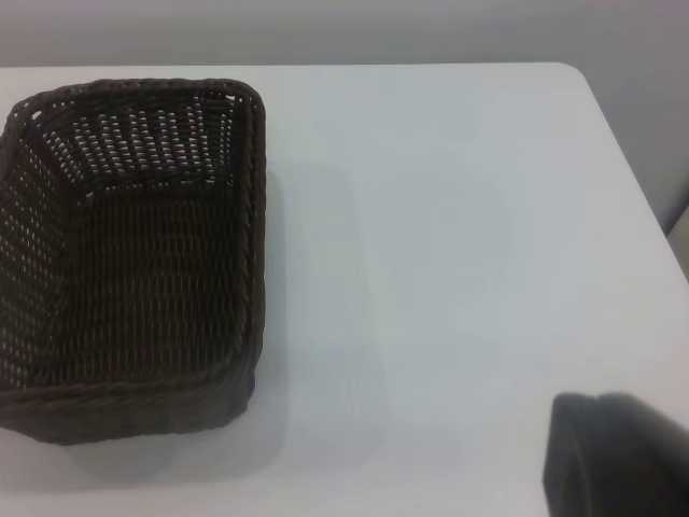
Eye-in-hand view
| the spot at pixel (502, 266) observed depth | 516 mm |
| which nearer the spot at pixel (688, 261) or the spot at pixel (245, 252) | The spot at pixel (245, 252) |
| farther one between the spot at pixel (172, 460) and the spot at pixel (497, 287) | The spot at pixel (497, 287) |
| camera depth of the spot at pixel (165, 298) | 495 mm |
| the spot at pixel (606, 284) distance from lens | 505 mm |
